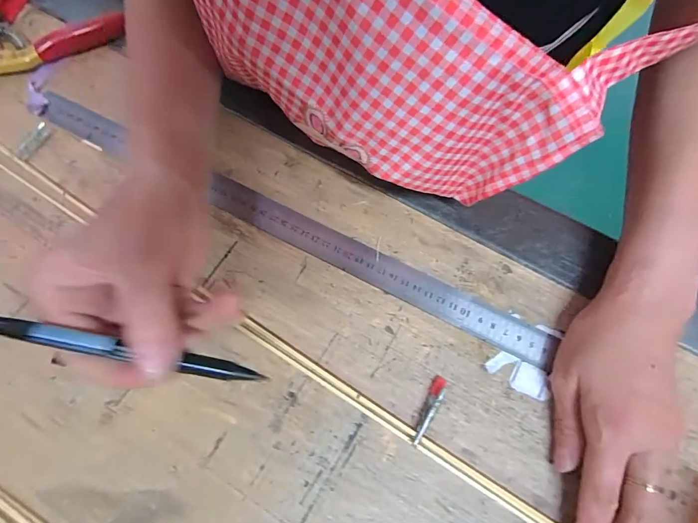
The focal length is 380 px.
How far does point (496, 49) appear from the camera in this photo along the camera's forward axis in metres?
0.176

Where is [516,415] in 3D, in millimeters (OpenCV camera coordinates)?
(115, 106, 264)

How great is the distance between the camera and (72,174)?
0.329m

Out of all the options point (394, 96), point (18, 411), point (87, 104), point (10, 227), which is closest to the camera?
point (394, 96)

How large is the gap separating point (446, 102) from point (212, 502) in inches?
10.85

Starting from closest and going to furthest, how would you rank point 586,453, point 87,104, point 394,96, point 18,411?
point 394,96
point 586,453
point 18,411
point 87,104

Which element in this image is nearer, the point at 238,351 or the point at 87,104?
the point at 238,351

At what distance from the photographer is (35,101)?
0.353 m

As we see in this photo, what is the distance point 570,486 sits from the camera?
0.807 ft

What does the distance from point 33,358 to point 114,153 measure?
17.8 cm

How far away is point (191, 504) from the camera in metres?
0.243

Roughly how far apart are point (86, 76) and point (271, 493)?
1.338 feet

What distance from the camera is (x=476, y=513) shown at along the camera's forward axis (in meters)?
0.243

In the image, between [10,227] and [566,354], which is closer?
[566,354]

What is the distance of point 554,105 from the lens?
201 millimetres

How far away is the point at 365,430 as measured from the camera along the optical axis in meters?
0.260

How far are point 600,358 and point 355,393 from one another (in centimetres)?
15.7

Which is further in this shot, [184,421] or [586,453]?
[184,421]

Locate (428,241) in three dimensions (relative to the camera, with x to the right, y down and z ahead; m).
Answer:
(0.065, -0.017, 0.314)

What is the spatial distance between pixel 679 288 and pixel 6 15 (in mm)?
639

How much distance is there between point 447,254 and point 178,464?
243mm

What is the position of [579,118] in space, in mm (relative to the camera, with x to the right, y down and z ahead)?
(120, -75, 201)

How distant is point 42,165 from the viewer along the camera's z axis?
0.330 meters
